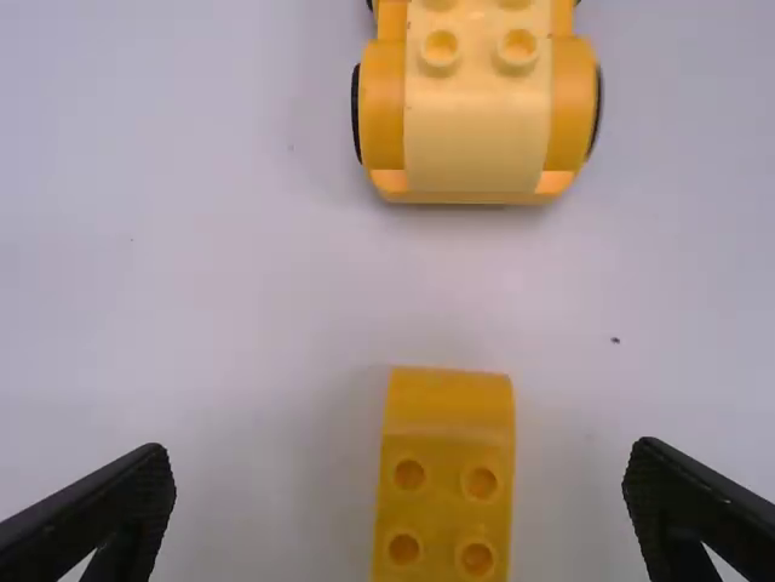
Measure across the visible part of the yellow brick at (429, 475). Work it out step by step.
Physical size ~ 3.0 cm
Edge pixels: (379, 473), (513, 480)
Size in the image = sqrt((513 - 379)**2 + (480 - 473)**2) = 134 px
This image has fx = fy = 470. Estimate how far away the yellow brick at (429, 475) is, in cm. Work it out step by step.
Depth = focal length * physical size / size in the image = 470 * 3.0 / 134 = 10.5 cm
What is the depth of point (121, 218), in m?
0.15
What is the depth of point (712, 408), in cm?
12.5
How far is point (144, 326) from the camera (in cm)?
14.1
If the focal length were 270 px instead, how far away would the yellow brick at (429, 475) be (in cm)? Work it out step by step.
Depth = focal length * physical size / size in the image = 270 * 3.0 / 134 = 6.0 cm
